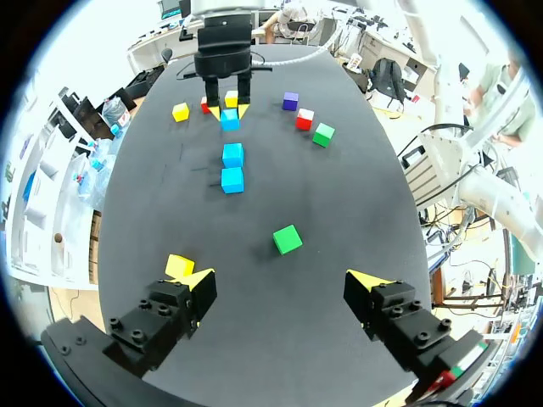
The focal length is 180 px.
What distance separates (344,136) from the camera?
0.339 meters

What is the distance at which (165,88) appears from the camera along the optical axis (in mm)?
395

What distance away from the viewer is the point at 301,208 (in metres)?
0.278

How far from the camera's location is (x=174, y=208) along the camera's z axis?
26.7cm

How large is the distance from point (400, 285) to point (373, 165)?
0.308m

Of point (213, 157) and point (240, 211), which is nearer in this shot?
point (240, 211)

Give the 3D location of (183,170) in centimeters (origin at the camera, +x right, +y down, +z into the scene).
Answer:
(-17.7, -6.8, 29.2)

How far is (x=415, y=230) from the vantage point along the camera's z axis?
0.903ft

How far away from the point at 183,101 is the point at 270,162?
12.62 inches

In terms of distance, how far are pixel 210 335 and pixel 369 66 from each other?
2280mm

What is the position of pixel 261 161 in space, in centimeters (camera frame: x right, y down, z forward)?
(-3.1, -8.0, 30.4)

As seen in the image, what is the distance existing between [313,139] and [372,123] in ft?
0.618

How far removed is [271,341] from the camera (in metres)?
0.207

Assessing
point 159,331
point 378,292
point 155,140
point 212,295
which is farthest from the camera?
point 155,140

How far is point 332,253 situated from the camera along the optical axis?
0.840ft

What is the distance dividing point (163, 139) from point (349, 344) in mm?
536

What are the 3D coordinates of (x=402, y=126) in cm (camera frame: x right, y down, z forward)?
(132.8, -87.1, 144.7)

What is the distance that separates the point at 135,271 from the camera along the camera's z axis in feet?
0.730

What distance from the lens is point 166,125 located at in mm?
333

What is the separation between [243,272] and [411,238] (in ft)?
1.007

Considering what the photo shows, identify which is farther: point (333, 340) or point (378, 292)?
point (333, 340)

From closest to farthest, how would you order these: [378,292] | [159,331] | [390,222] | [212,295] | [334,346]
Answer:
[159,331] → [378,292] → [212,295] → [334,346] → [390,222]
